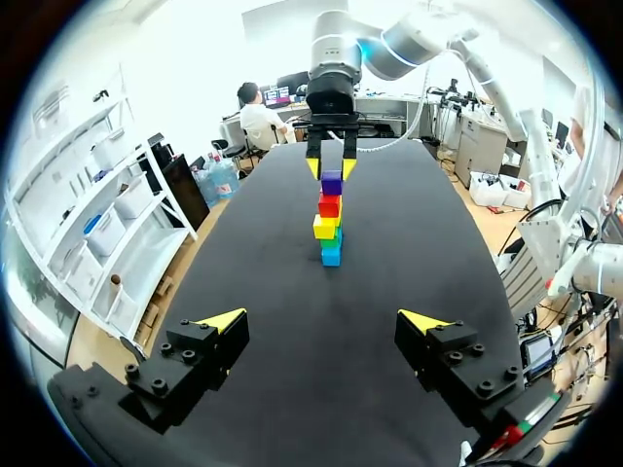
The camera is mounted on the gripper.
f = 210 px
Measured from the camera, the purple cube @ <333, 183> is 318 mm away.
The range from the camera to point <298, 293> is 343 mm.
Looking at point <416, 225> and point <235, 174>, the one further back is point <235, 174>.
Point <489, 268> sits 310 mm from the camera.
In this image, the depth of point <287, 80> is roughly 2428 mm.
